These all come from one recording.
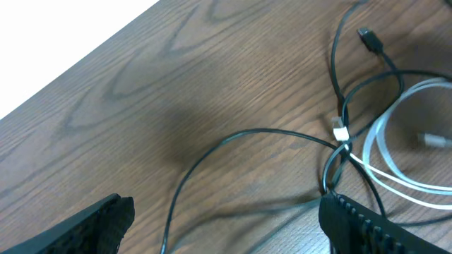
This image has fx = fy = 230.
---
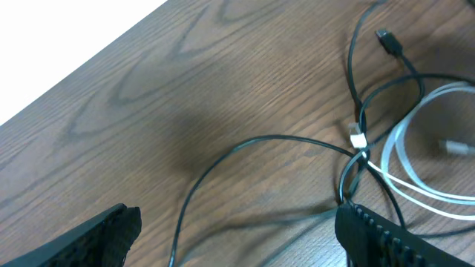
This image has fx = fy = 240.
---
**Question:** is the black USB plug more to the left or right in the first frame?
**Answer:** Right

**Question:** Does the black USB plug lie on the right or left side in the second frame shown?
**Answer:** Right

